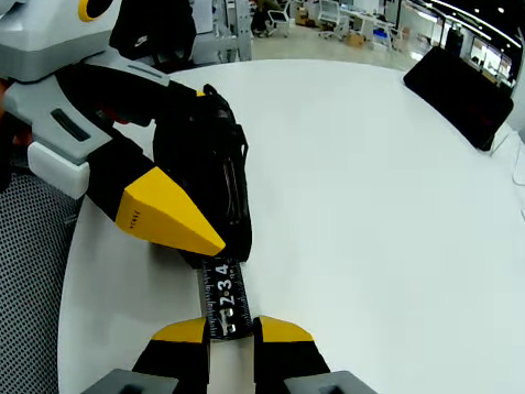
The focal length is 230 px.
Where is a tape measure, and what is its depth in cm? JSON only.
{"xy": [226, 310], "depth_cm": 10.8}
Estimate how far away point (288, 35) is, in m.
2.95
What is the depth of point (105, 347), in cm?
11.6
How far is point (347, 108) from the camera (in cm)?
26.5
